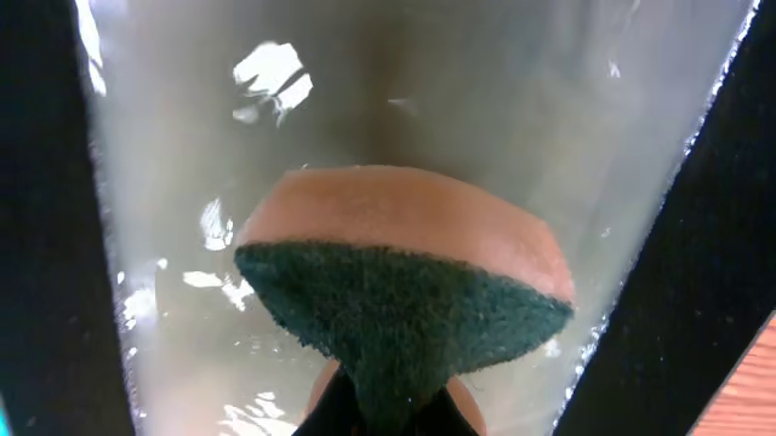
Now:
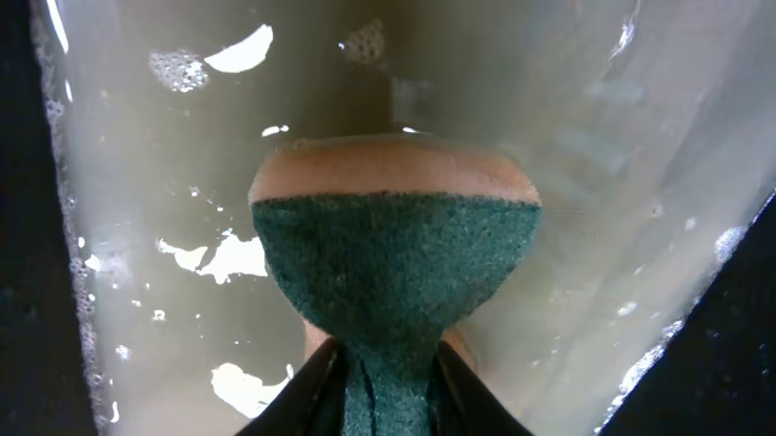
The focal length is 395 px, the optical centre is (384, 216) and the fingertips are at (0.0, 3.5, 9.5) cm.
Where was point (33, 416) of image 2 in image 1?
[88, 409]
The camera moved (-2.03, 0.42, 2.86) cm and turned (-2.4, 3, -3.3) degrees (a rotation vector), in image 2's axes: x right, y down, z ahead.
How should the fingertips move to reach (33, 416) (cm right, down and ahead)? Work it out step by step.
Same point in image 1: (88, 409)
Lens distortion: small, but the point shifts too little to triangulate reliably
Depth ≈ 9.2 cm
Right of the camera = (x - centre x) · depth / focal length = (33 - 384) · 9.2 / 395 = -8.2 cm
Down from the camera = (y - centre y) · depth / focal length = (416 - 216) · 9.2 / 395 = 4.7 cm
Offset = (right, down, depth) - fingertips = (-8.2, 4.7, 9.2) - (0.0, 3.5, 9.5) = (-8.2, 1.2, -0.3) cm
Between the fingers? no
